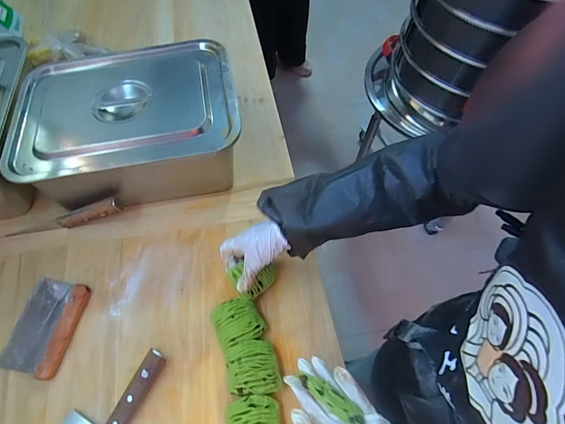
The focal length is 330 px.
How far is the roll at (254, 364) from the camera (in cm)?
48.4
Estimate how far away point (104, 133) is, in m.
0.575
